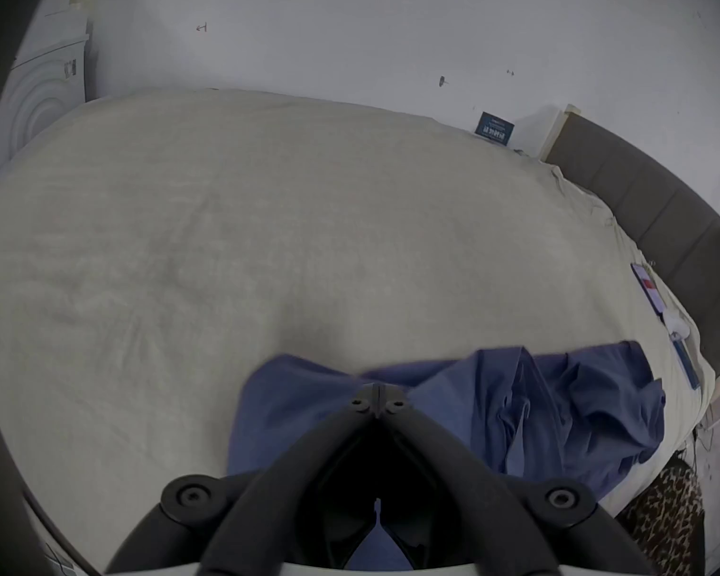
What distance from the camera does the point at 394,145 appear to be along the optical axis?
52.6 cm

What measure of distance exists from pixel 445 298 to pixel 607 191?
90.7 cm

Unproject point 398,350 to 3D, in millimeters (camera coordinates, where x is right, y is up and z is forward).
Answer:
(30, -51, 212)

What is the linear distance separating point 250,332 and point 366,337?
0.09 meters

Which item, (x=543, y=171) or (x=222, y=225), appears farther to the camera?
(x=543, y=171)

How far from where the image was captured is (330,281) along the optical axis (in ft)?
0.80

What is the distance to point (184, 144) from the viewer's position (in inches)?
14.15

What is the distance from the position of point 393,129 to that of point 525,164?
514 mm

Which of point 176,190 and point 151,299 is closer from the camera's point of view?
point 151,299

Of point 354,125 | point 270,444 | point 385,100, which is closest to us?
point 270,444

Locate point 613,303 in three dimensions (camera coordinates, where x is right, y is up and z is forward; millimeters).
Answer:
(442, -38, 331)

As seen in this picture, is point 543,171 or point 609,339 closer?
point 609,339

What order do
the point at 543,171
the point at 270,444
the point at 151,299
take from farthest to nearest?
the point at 543,171 → the point at 151,299 → the point at 270,444

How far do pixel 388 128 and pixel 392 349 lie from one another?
2.092 ft

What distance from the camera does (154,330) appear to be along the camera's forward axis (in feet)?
0.56

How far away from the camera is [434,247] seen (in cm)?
31.0

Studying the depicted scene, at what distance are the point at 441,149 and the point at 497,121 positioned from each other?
62.2 cm

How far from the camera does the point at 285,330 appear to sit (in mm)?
201

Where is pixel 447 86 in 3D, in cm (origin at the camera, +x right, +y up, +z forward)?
(33.5, 79.3, 82.2)

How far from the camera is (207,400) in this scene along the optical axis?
0.498ft

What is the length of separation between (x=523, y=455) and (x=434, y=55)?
116.5 centimetres

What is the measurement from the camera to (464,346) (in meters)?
0.23

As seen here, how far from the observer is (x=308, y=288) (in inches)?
9.10
